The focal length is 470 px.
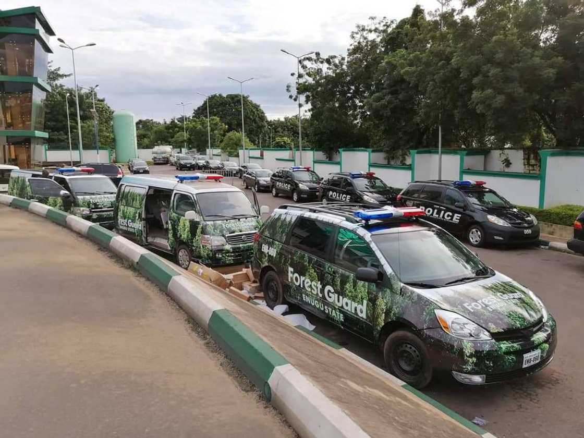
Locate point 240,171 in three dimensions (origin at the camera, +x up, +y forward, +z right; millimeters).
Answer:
(3812, 37969, -4149)

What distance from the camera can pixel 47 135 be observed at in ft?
170

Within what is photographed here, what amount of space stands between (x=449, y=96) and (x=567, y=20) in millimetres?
4742

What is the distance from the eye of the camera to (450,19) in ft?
57.1

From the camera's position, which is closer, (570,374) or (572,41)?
(570,374)

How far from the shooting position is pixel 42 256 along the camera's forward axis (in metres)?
7.78

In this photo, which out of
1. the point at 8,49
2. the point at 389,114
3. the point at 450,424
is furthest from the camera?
the point at 8,49

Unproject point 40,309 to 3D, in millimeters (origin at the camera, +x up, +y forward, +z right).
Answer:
(-1005, 5219, -2794)

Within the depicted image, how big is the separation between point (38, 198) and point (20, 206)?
2.63 feet

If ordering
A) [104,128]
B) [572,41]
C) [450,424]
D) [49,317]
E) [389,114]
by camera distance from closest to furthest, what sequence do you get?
1. [450,424]
2. [49,317]
3. [572,41]
4. [389,114]
5. [104,128]

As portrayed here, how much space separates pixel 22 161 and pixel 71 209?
42.7 meters

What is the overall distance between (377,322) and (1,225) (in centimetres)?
915

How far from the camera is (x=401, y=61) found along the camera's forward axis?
23734mm

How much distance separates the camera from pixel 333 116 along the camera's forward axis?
33.6m

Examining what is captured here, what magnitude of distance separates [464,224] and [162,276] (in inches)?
359

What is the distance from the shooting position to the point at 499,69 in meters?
15.5

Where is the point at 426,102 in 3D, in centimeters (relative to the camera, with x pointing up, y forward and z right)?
(514, 2073, 592)

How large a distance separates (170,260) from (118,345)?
6363 millimetres

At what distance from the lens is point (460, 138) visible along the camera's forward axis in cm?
2539

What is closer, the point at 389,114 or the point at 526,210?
the point at 526,210

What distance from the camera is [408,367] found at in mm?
5016

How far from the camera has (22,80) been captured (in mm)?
44469
